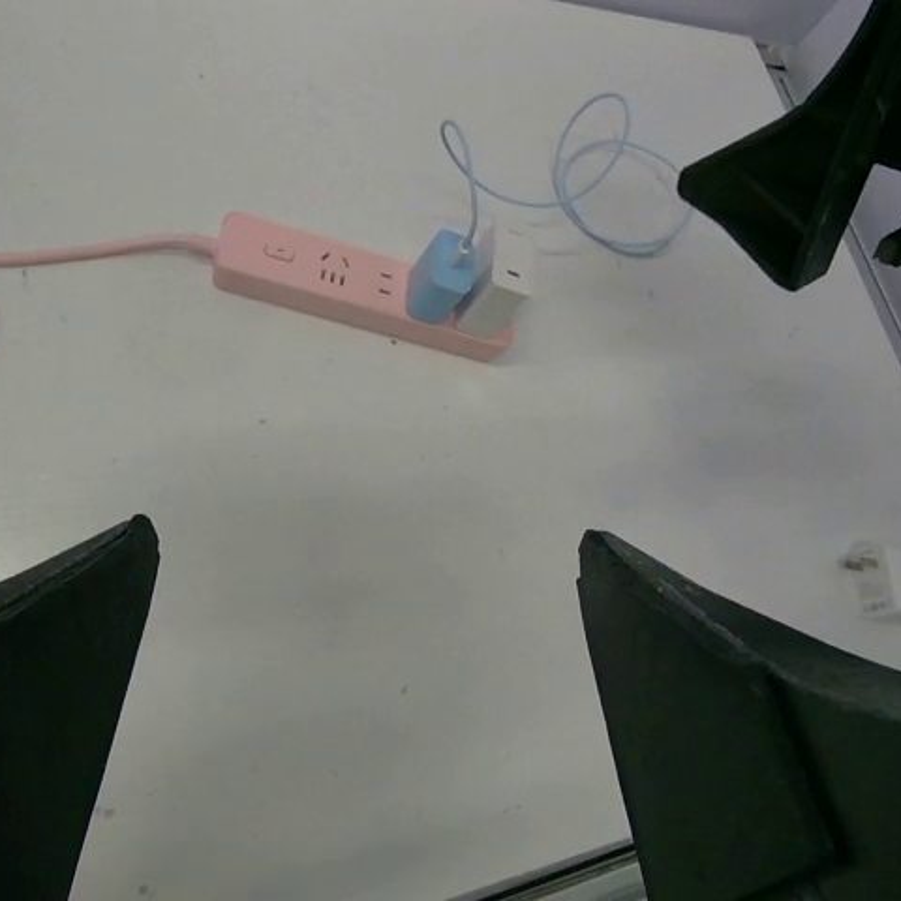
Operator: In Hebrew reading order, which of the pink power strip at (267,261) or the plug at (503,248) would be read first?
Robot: The plug
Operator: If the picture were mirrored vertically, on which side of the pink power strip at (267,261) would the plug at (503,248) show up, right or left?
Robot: Right
